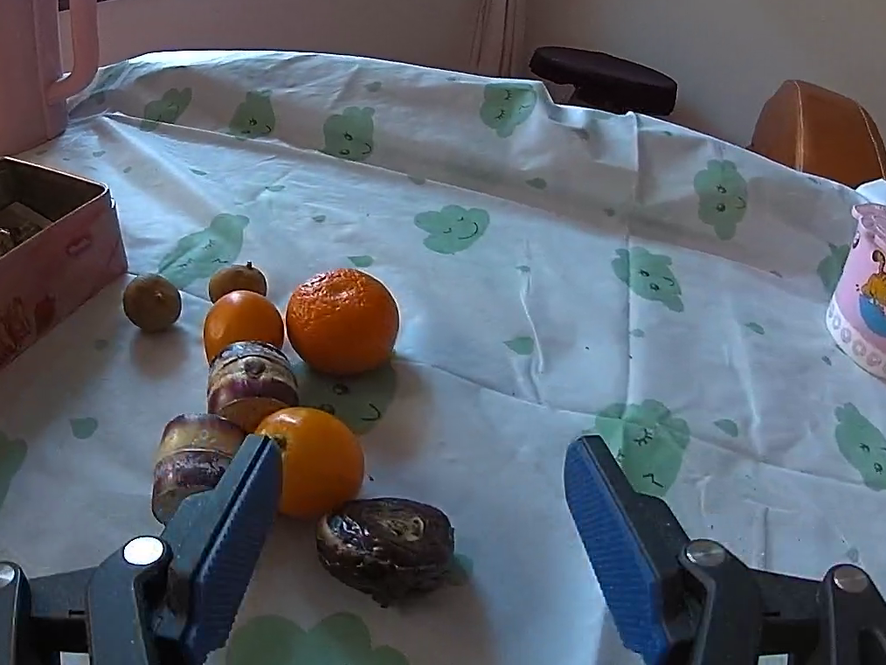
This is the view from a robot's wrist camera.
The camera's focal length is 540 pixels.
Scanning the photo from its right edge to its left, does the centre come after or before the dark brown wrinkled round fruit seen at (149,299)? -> before
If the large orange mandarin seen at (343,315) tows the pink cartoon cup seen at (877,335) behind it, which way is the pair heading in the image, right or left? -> left
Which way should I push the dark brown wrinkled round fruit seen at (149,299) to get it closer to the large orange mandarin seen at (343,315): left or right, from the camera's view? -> right
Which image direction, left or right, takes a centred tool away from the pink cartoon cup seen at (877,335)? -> left
